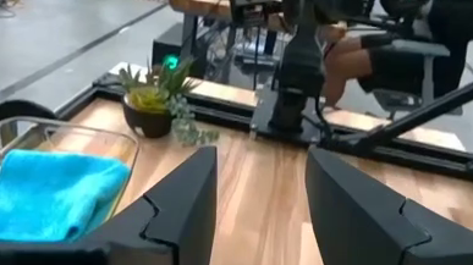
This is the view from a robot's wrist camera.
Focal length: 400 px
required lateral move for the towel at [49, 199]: Left
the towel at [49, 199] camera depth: 406 mm
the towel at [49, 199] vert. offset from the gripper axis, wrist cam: 181 mm down
